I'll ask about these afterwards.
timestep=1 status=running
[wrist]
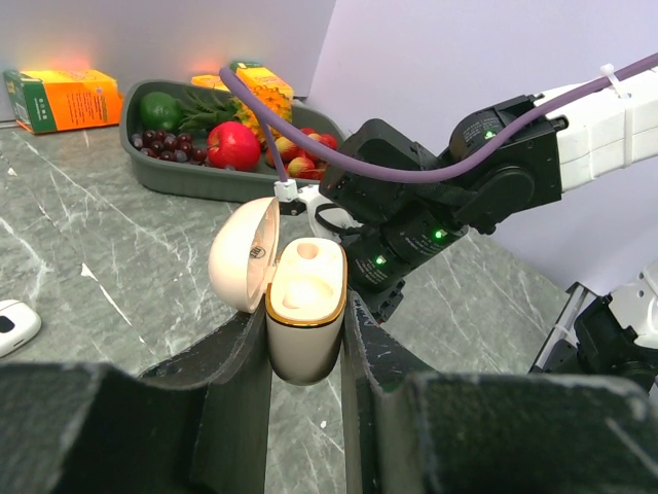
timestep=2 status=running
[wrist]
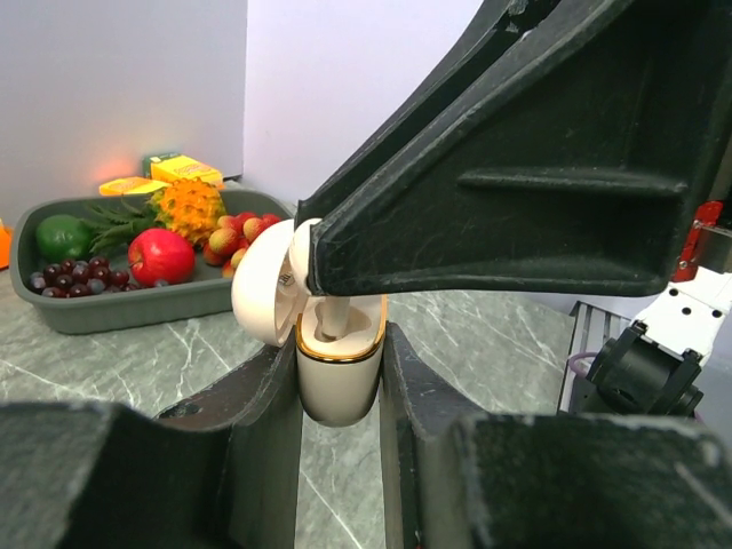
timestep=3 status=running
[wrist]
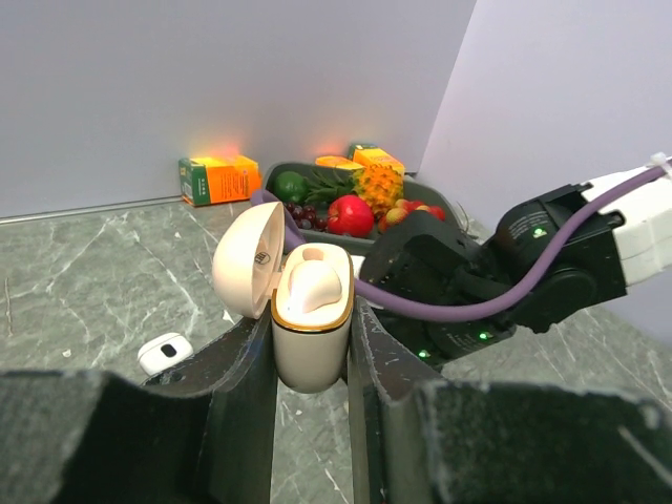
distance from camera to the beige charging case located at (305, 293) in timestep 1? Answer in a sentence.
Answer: The range from the camera to the beige charging case located at (305, 293) in timestep 1 is 0.119 m.
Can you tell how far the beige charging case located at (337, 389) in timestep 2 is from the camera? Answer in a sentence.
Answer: The camera is separated from the beige charging case located at (337, 389) in timestep 2 by 0.111 m.
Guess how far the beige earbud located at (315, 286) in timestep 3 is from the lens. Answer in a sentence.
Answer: The beige earbud located at (315, 286) in timestep 3 appears at a camera distance of 0.110 m.
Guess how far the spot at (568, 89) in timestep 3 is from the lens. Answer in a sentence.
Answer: The spot at (568, 89) in timestep 3 lies at roughly 0.742 m from the camera.
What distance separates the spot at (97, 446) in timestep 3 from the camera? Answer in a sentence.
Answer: The scene depth at the spot at (97, 446) in timestep 3 is 0.037 m.
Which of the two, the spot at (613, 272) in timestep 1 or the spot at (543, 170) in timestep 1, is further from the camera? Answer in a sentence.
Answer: Given the spot at (613, 272) in timestep 1 and the spot at (543, 170) in timestep 1, the farther one from the lens is the spot at (613, 272) in timestep 1.
